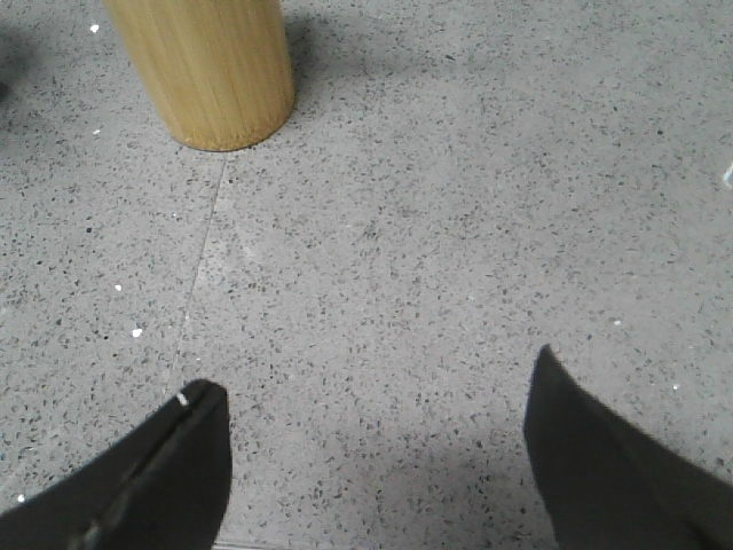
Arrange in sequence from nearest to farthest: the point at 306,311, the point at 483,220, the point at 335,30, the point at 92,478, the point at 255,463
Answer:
the point at 92,478
the point at 255,463
the point at 306,311
the point at 483,220
the point at 335,30

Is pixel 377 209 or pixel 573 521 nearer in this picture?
pixel 573 521

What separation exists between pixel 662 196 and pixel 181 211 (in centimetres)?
24.9

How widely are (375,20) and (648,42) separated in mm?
169

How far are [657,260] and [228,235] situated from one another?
211 mm

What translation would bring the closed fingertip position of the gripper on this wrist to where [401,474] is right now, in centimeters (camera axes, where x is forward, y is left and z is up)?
(11.3, -1.3, -5.4)

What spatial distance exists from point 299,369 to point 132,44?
17.0 centimetres

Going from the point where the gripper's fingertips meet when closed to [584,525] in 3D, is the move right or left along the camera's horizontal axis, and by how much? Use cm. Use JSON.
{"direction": "right", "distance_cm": 3.2}

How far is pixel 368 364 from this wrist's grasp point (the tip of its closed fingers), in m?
0.137

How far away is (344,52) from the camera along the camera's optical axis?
1.163 ft

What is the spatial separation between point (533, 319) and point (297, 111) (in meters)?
0.178

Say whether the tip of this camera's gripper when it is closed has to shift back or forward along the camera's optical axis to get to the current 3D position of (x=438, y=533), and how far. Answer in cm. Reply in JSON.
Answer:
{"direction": "forward", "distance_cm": 10.2}

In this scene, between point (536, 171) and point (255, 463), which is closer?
point (255, 463)

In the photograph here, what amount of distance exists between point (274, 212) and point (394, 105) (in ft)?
0.321

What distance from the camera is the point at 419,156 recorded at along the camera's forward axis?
1.019ft

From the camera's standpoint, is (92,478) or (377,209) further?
(377,209)

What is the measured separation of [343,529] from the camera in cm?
22.1

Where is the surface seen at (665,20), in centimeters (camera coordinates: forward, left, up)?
(35.5, -18.9, 15.1)

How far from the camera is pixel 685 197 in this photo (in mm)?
289

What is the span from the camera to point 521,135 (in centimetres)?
31.4

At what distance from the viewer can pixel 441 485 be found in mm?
227

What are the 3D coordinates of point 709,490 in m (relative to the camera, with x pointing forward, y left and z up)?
(0.071, -0.043, -0.029)

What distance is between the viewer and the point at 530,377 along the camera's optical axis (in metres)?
0.246

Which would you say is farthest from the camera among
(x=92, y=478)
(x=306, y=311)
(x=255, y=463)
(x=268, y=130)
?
(x=268, y=130)

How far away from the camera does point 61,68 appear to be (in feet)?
1.177

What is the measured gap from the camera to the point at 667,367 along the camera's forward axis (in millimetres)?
246

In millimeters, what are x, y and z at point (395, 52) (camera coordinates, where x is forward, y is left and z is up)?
(352, -20, 130)
